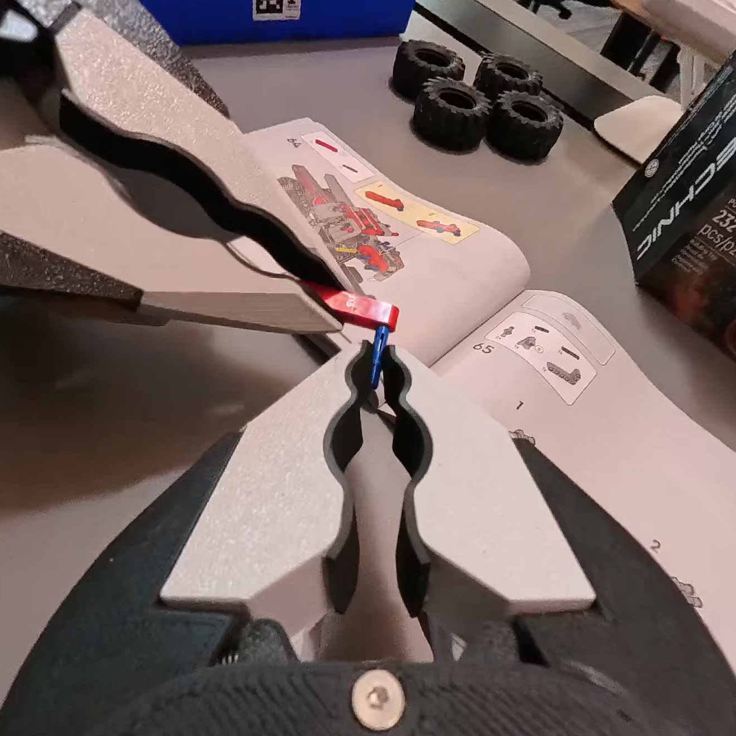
<question>Which object lies further away from the lens, the red beam at (364, 306) or the spot at pixel (623, 521)?</question>
<answer>spot at pixel (623, 521)</answer>
<question>The booklet at (595, 461) vs the tyres at (477, 107), which is nearer the lens?</question>
<answer>booklet</answer>
<question>closer one? the spot at pixel (471, 71) / the spot at pixel (584, 70)</question>
<answer>spot at pixel (471, 71)</answer>
<question>please estimate depth for the spot at pixel (437, 576)
Give it in inches. Roughly is fine. Leave out the unit.</question>
<answer>3</answer>
<question>depth of the spot at pixel (308, 579)
Give it in inches. Roughly is fine. Leave out the unit.</question>
<answer>3</answer>
<question>Now find how far the red beam at (364, 306) is from the booklet at (595, 461). Give it in inches. Roughly is fine. Leave out the unit.</question>
<answer>5</answer>
<question>the spot at pixel (317, 61) further than 30 in from cam</question>
<answer>No</answer>
<question>what depth is the spot at pixel (370, 4) at
Give it in inches. Roughly is fine. Leave out the unit.</question>
<answer>16</answer>
